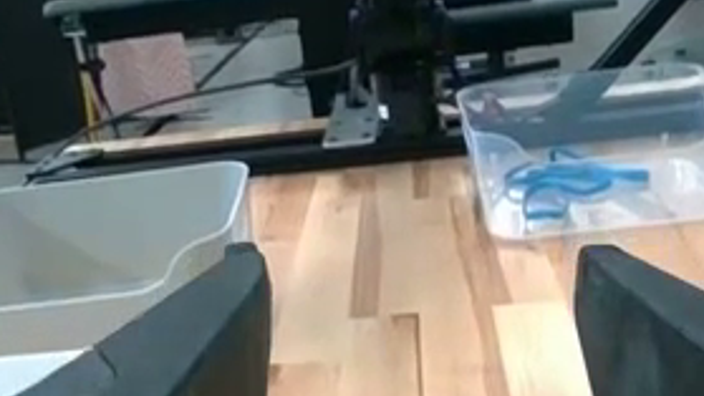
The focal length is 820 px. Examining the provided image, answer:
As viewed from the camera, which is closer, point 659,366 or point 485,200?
point 659,366

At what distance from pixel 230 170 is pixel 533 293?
0.220m

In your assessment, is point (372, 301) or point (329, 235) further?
point (329, 235)

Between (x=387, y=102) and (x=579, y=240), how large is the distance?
10.20 inches

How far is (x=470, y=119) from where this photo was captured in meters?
0.724

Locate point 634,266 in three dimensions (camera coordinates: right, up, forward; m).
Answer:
(0.034, -0.008, 0.098)

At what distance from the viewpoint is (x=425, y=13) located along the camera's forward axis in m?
0.696

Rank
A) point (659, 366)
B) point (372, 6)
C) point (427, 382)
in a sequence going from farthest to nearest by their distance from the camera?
point (372, 6) > point (427, 382) > point (659, 366)

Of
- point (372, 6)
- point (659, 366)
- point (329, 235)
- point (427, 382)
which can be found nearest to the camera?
point (659, 366)

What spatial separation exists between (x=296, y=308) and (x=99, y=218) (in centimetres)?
16.2

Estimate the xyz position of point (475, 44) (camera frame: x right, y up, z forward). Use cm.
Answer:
(16.7, 20.9, 109.6)

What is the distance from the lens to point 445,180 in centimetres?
70.2

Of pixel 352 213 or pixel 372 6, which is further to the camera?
pixel 372 6

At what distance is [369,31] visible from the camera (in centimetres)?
70.8

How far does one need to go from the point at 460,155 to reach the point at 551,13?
439 mm

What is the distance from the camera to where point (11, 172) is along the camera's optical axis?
382.9cm

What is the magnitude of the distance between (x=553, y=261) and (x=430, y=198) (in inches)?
6.05

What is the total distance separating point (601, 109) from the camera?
2.376 ft

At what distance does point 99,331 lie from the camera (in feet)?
1.521

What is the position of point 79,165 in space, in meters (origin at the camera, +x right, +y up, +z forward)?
(-0.279, 0.034, 0.836)

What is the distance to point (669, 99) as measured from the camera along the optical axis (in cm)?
71.7

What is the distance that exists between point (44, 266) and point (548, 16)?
0.766 m

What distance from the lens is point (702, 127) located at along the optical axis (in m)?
0.716
